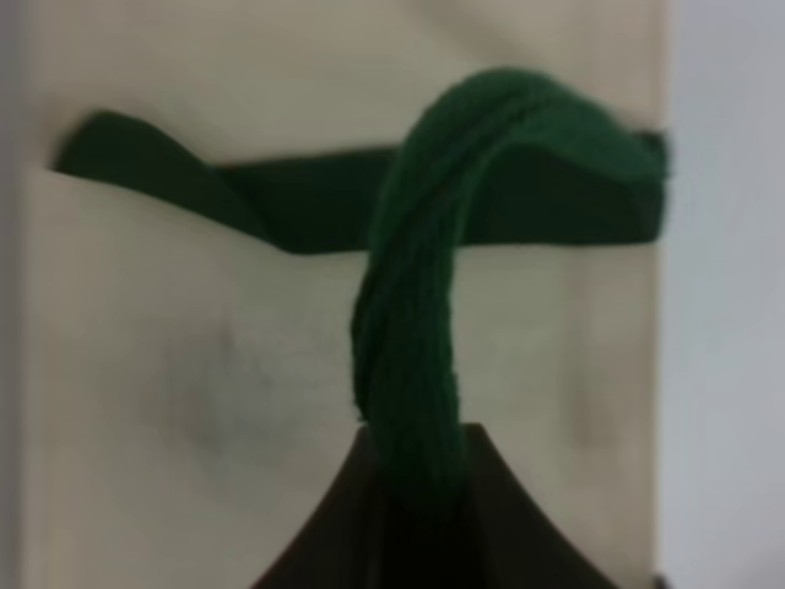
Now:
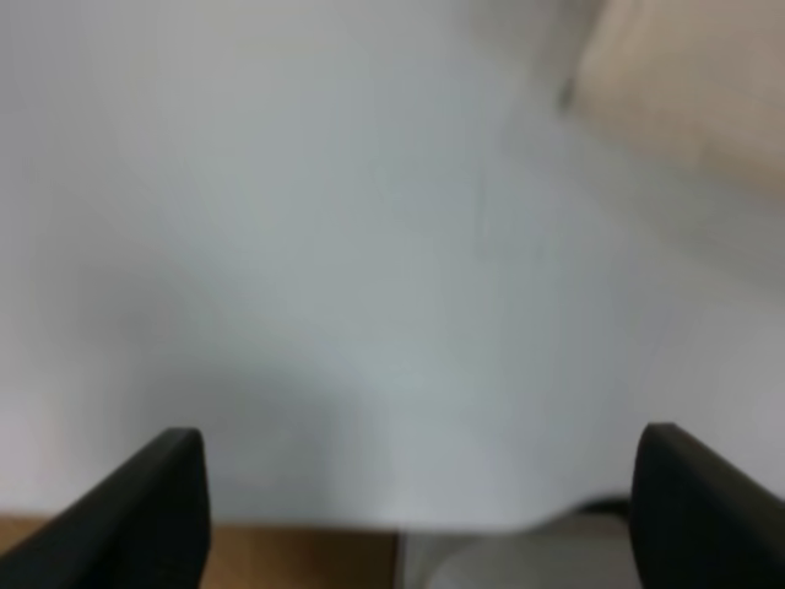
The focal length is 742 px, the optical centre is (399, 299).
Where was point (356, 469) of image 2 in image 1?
out of view
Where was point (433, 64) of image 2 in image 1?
out of view
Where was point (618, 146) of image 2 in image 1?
out of view
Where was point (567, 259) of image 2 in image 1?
out of view
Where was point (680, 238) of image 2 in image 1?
out of view
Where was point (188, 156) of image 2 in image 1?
out of view
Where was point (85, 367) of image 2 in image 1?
out of view
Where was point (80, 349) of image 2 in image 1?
out of view
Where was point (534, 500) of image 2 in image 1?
out of view
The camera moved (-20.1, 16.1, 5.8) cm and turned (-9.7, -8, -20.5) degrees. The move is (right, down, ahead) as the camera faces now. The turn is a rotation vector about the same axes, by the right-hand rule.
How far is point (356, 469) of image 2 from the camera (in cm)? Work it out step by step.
In image 1: out of view, so can't triangulate
Estimated depth ~ 35.8 cm
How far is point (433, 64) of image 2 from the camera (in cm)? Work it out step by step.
In image 1: out of view, so can't triangulate
Estimated depth ~ 31.0 cm
